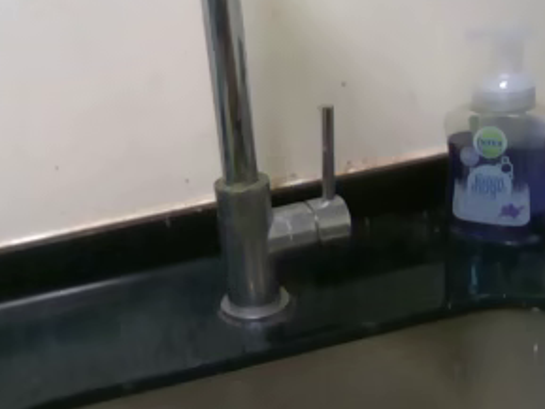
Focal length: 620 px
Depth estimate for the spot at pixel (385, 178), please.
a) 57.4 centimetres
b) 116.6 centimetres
a)
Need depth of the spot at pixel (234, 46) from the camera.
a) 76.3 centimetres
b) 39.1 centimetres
b)
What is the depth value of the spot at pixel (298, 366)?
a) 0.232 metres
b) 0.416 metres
b)
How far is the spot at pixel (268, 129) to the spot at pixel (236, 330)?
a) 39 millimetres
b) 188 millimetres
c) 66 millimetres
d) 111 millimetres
b)
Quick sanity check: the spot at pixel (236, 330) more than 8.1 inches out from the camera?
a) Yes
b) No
a)
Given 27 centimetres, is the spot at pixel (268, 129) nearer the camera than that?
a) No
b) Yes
a)
